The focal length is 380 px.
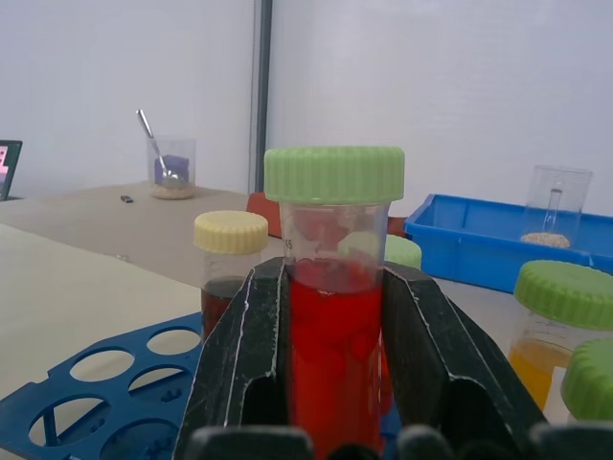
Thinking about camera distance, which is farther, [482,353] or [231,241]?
[231,241]

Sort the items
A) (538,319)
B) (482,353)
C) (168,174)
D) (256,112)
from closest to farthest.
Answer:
1. (482,353)
2. (538,319)
3. (168,174)
4. (256,112)

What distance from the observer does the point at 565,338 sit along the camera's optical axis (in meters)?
0.131

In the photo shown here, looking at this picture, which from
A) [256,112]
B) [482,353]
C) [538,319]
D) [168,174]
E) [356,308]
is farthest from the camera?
[256,112]

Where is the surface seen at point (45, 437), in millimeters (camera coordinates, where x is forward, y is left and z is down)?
(166, 115, 92)

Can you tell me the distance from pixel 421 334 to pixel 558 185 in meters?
0.483

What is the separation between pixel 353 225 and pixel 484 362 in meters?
0.034

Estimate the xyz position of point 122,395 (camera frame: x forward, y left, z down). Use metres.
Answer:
(0.157, 0.077, 0.070)

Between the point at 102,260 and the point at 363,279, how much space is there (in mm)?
388

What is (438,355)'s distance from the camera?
60mm

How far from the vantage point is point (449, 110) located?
78.2 centimetres

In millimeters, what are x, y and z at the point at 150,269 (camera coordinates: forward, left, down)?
(384, 156, 41)

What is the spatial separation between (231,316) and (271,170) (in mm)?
31

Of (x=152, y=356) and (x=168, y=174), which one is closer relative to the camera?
(x=152, y=356)

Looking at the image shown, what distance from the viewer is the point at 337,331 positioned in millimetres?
87

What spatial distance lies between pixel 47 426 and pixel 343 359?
0.503 feet

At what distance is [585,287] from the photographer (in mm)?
131

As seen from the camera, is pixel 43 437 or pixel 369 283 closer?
pixel 369 283

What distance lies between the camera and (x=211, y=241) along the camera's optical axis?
6.53 inches

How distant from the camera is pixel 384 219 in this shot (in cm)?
8.4

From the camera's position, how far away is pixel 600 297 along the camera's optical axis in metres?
0.125

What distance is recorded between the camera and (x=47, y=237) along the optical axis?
460 mm

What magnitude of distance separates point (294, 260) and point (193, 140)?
27.53 inches
